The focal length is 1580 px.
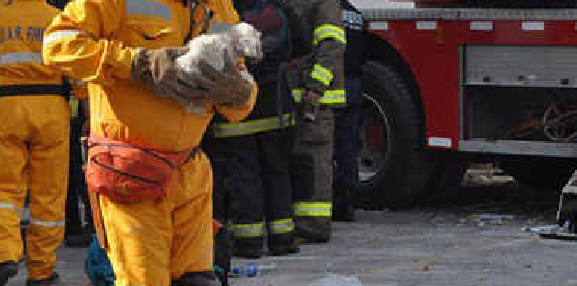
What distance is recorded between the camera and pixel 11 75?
8631 millimetres

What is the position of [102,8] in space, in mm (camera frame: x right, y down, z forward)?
(-631, -458, 5371)

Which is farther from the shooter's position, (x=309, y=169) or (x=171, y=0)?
(x=309, y=169)

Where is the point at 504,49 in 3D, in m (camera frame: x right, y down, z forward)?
(1.58, -0.69, 11.55)

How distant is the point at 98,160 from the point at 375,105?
713 centimetres

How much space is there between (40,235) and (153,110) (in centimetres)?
366

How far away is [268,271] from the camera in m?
9.23

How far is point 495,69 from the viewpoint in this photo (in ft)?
38.1

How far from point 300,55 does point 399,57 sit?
2.58 meters

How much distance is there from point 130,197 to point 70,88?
13.0 feet

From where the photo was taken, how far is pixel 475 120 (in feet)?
39.1

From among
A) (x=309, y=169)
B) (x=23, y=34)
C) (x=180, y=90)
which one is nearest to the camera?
(x=180, y=90)

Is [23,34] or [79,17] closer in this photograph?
[79,17]

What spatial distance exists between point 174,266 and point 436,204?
7.32 meters

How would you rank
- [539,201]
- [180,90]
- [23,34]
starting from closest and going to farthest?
[180,90] < [23,34] < [539,201]

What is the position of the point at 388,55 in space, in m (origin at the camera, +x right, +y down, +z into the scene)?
(0.79, -0.69, 12.34)

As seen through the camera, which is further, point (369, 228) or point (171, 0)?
point (369, 228)

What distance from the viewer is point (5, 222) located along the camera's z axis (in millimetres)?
8675

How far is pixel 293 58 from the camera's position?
994cm

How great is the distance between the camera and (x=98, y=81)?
5.21 metres

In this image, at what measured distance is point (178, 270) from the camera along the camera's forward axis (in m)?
5.44

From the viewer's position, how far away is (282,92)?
31.4 ft

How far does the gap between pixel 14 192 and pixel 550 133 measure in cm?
452
